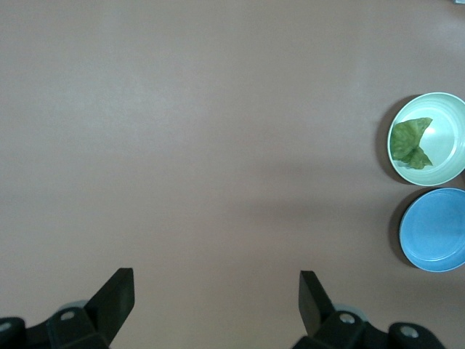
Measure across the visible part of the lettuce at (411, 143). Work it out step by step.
Physical span ≈ 10.4 cm
Opposite edges: (411, 120), (411, 167)
Span in the image = 167 − 120 = 47 px
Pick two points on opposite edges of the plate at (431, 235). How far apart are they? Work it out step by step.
Physical span ≈ 19.0 cm
Opposite edges: (432, 190), (432, 271)
Span in the image = 271 − 190 = 81 px
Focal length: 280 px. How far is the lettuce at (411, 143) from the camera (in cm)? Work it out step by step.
Depth = focal length × physical span / span in the image = 280 × 10.4 / 47 = 62.0 cm
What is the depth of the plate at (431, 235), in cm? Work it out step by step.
Depth = focal length × physical span / span in the image = 280 × 19.0 / 81 = 65.7 cm
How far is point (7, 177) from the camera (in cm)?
58.4
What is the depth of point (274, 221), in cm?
63.0
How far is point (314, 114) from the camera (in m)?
0.60
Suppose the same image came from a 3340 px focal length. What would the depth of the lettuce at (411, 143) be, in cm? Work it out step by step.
Depth = focal length × physical span / span in the image = 3340 × 10.4 / 47 = 739.1 cm
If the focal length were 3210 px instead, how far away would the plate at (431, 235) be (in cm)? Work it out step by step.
Depth = focal length × physical span / span in the image = 3210 × 19.0 / 81 = 753.0 cm
